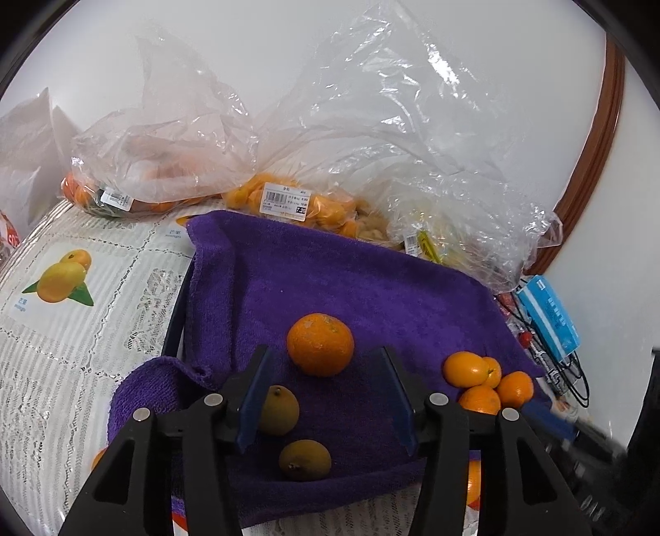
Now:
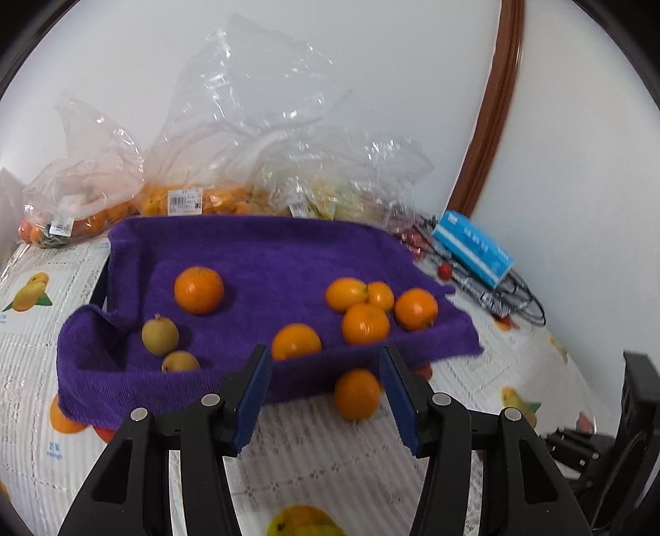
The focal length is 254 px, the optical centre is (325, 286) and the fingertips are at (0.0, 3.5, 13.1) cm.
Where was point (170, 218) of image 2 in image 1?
[271, 222]
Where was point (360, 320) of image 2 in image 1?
[482, 405]
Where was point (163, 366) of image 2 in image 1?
[285, 461]
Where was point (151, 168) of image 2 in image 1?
[263, 154]
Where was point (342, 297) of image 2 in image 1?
[465, 376]
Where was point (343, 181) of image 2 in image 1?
[467, 228]
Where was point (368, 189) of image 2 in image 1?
[492, 246]
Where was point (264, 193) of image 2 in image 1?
[379, 216]
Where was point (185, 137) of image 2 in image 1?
[327, 130]
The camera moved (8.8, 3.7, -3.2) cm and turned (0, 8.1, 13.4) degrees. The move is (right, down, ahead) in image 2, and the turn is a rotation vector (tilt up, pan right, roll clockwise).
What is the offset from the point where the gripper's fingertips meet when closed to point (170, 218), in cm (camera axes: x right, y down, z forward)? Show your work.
In image 1: (271, 222)
Lens distortion: too large to triangulate
Estimated depth ≈ 24.0 cm
Right of the camera ≈ -17.5 cm
Down from the camera ≈ -7.7 cm
From the fingertips = (right, down, depth) − fingertips = (-17.5, -7.7, 24.0) − (0.0, 3.5, 13.1) = (-17.5, -11.2, 10.9) cm
Between the fingers? no
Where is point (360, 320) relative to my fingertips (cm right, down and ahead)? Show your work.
In image 1: (482, 405)
Lens distortion: too large to triangulate
Estimated depth ≈ 19.8 cm
Right of the camera = (x − centre x) × depth / focal length = (360 − 325) × 19.8 / 254 = 2.7 cm
Down from the camera = (y − centre y) × depth / focal length = (320 − 286) × 19.8 / 254 = 2.7 cm
From the fingertips = (right, down, depth) − fingertips = (2.7, 2.7, 19.8) − (0.0, 3.5, 13.1) = (2.7, -0.8, 6.7) cm
Between the fingers? no
